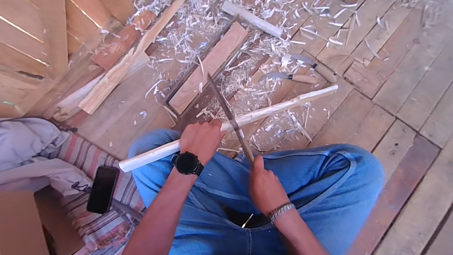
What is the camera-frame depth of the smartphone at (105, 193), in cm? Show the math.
Edges: (109, 166), (96, 213)
Actual size parallel to the image plane ≈ 16.5 cm
Apparent size = √((109 - 96)² + (213 - 166)²) = 49 px
Focal length ≈ 190 px
Depth = focal length × actual size / apparent size = 190 × 16.5 / 49 = 64.0 cm
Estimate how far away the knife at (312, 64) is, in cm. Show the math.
Edges: (282, 56), (336, 78)
Actual size parallel to the image plane ≈ 21.9 cm
Apparent size = √((336 - 282)² + (78 - 56)²) = 58 px
Depth = focal length × actual size / apparent size = 190 × 21.9 / 58 = 71.7 cm
